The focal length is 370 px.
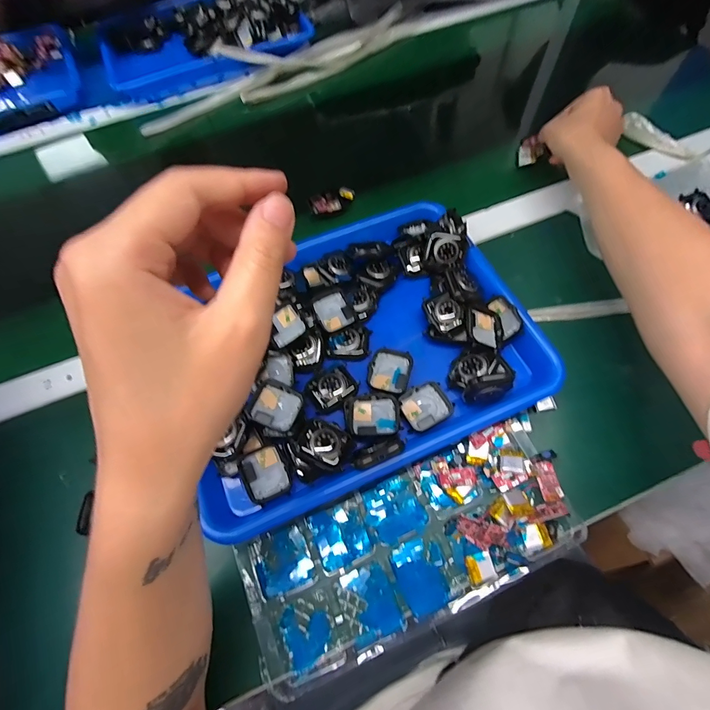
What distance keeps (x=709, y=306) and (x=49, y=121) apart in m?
0.841

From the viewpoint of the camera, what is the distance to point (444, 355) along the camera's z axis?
348 mm

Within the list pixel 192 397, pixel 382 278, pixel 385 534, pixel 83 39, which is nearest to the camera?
pixel 192 397

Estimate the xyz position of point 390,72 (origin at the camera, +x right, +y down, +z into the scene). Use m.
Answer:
(0.075, -0.591, 0.797)

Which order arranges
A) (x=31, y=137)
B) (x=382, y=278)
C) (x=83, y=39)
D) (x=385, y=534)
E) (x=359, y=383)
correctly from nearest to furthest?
(x=385, y=534), (x=359, y=383), (x=382, y=278), (x=31, y=137), (x=83, y=39)

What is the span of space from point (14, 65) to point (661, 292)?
976 millimetres

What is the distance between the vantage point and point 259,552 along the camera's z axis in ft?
1.002

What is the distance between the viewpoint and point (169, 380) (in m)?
0.119

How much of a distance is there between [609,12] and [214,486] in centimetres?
105.8

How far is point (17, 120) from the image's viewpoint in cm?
58.0

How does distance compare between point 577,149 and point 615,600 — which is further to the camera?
point 577,149

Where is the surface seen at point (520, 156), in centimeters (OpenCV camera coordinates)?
(21.3, -25.4, 48.6)

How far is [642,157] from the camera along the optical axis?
1.599 feet

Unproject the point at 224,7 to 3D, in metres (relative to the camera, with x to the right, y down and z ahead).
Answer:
(-0.224, -0.596, 0.654)

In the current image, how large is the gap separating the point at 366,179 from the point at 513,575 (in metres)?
0.997

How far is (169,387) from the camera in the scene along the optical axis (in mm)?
119

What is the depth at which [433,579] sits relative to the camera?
0.942 ft

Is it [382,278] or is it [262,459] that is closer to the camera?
[262,459]

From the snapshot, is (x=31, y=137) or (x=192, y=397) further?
(x=31, y=137)

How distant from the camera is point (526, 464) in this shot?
31.6 centimetres

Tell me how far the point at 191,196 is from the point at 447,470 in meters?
0.274

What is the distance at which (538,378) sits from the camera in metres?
0.332

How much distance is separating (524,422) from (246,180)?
0.300 metres
